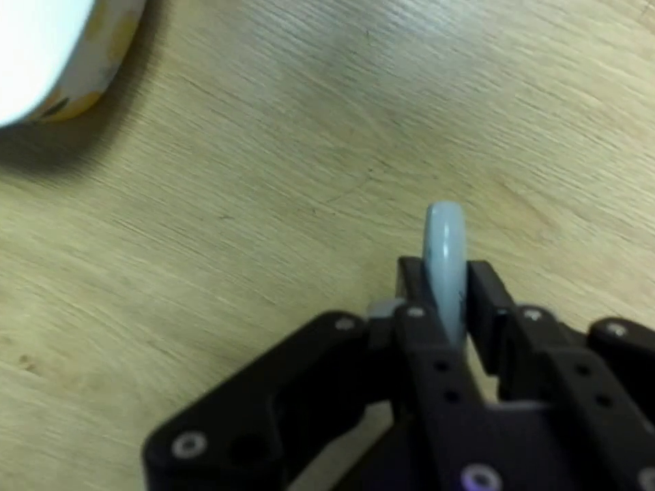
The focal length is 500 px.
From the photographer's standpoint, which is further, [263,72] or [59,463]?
[59,463]

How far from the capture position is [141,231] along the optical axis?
29.3cm

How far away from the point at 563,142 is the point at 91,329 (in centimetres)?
29.6

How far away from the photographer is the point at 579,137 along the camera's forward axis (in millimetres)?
278

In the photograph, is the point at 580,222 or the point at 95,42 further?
the point at 580,222

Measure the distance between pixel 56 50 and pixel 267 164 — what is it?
0.112 meters

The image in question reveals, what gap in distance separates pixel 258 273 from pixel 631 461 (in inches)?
9.50

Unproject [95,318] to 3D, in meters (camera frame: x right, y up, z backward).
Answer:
(-0.137, -0.044, -0.302)

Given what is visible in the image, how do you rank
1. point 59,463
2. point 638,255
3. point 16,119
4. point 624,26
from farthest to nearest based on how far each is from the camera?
point 59,463 → point 638,255 → point 624,26 → point 16,119

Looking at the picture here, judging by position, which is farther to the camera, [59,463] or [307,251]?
[59,463]

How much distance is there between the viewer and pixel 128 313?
0.302 meters

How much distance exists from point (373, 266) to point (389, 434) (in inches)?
8.10

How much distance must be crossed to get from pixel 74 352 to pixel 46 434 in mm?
58

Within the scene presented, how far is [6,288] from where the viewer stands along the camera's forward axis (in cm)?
30.0

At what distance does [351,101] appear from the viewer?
0.279 metres

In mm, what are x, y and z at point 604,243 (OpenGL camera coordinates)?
(163, 1, -289)

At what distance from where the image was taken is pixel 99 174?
28.8 cm

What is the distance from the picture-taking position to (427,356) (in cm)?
10.0

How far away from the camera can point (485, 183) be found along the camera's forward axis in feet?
0.933

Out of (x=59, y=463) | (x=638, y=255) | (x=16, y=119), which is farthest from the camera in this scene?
(x=59, y=463)

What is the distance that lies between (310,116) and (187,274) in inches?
4.57

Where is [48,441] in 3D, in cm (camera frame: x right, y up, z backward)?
(-17.3, -12.2, -31.6)

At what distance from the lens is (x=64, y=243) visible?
29.5 cm
